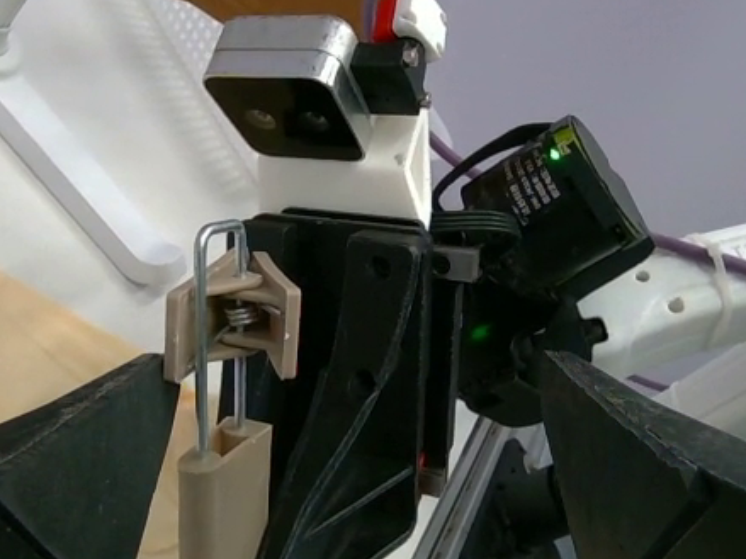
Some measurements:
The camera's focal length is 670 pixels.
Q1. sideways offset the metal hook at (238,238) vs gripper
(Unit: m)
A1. Left: 0.029 meters

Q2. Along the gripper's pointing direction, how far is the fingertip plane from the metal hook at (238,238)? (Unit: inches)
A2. 1.2 inches

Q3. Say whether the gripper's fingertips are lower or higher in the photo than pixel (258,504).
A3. Higher

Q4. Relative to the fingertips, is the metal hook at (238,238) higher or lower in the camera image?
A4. Higher

